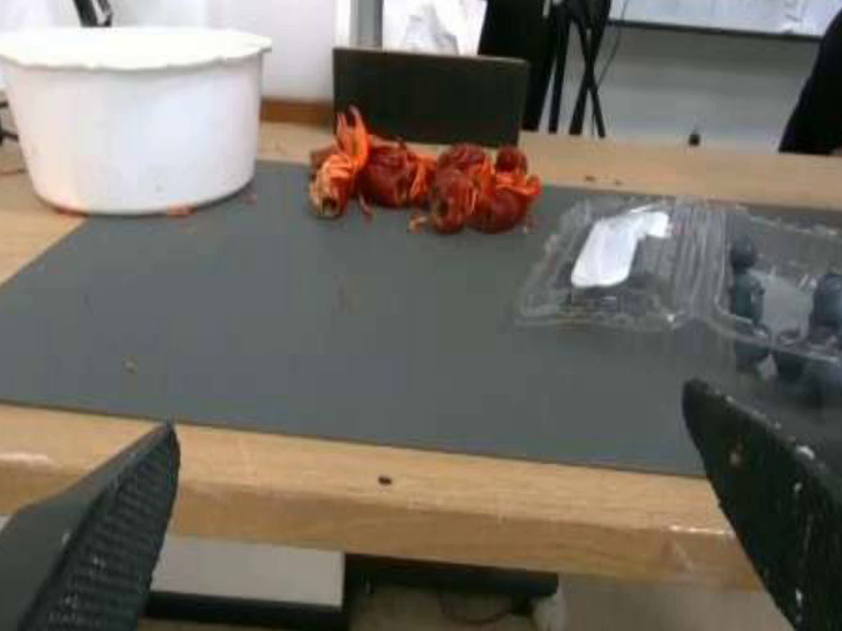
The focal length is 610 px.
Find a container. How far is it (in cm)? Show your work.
Location: (137, 119)
Edge pixels: (14, 120), (258, 120)
Apparent span = 258 - 14 = 244 px
True span ≈ 18.7 cm
Depth = focal length * true span / apparent span = 610 * 18.7 / 244 = 46.8 cm
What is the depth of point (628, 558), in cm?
24.0
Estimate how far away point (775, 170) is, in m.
0.743
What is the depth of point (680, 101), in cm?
272.8
